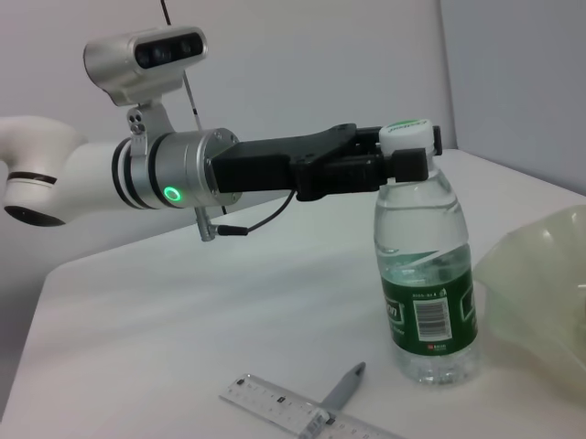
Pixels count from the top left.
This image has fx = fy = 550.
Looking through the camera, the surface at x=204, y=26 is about 28.1 in away.
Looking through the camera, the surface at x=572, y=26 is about 21.8 in away.
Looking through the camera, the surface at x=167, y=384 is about 17.6 in away.
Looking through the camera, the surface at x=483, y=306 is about 17.7 in away.
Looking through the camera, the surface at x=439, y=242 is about 13.4 in away.
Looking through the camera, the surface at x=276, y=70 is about 29.6 in away.
